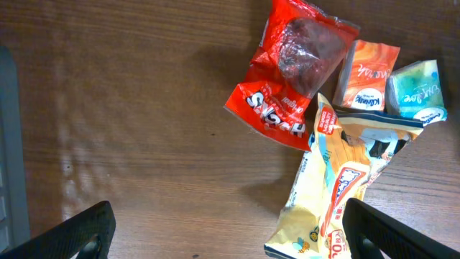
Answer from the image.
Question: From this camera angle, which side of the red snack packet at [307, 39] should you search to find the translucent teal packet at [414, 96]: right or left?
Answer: Right

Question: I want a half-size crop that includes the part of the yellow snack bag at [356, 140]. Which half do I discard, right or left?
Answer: Left

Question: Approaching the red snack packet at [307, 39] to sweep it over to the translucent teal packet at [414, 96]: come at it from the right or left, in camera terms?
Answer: Left

